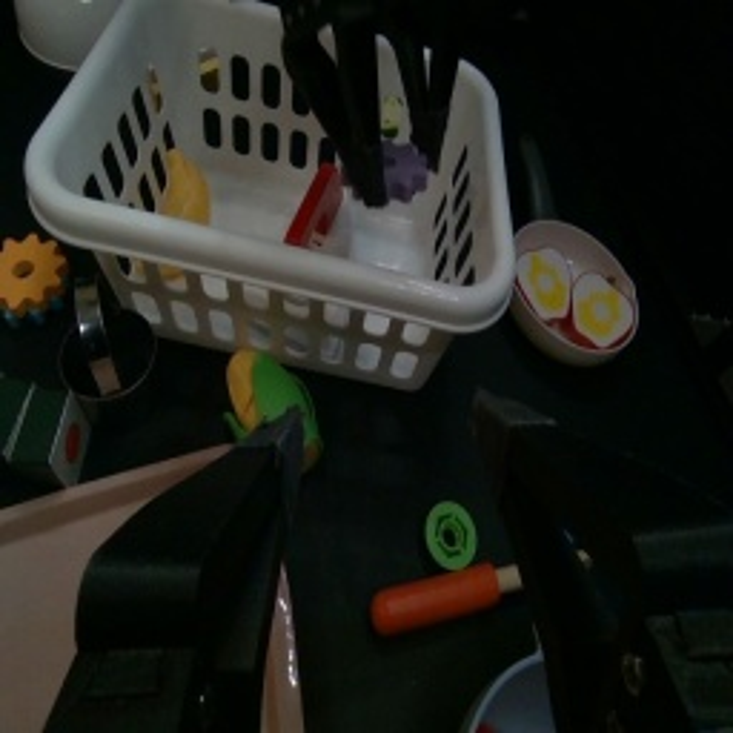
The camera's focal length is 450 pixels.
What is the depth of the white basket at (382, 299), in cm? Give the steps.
Real size: about 30.2 cm
Edge pixels: (38, 132), (510, 237)
Size in pixels = sqrt((510 - 38)^2 + (237 - 132)^2) = 484 px
Depth = focal length * real size / size in pixels = 450 * 30.2 / 484 = 28.1 cm
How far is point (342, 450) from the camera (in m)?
0.341
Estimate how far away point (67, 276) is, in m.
0.359
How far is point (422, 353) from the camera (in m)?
0.329
